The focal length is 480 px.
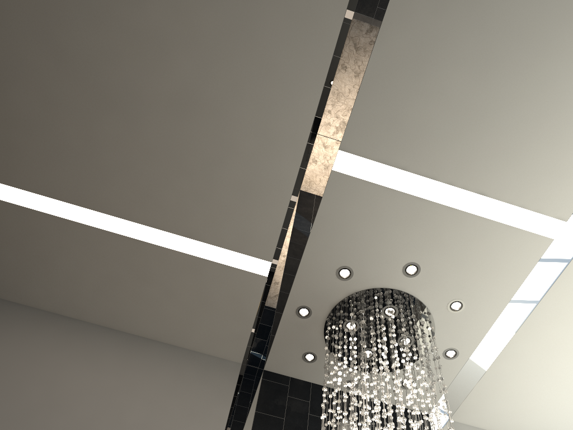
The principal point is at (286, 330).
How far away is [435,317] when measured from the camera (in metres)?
5.56

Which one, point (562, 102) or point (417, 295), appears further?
point (417, 295)

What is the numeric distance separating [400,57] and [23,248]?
4464 millimetres

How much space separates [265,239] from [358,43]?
6.55ft

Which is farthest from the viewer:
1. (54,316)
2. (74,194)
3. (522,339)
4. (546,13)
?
(54,316)

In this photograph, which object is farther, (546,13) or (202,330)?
(202,330)

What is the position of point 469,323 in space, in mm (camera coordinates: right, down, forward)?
(2106, -82, 5563)

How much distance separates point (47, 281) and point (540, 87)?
5492 millimetres

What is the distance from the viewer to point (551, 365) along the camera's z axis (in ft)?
19.1

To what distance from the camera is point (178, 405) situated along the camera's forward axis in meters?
5.56

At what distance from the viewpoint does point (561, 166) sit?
172 inches

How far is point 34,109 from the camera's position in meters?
4.54

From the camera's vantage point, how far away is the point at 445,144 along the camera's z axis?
4.36 metres

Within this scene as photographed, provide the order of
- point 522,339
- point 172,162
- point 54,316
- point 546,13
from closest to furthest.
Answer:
point 546,13
point 172,162
point 522,339
point 54,316

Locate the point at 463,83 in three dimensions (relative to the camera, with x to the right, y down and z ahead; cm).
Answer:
(148, -207, 404)

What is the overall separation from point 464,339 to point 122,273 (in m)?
4.09

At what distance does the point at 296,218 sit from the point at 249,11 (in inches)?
71.6

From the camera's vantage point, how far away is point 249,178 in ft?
15.6

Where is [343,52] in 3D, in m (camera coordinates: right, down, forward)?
(0.47, -2.30, 3.99)

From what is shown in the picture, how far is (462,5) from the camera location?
3.71m

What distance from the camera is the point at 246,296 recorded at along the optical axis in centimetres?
565

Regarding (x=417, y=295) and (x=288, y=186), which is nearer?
(x=288, y=186)

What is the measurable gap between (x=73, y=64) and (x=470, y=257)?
4.19 m
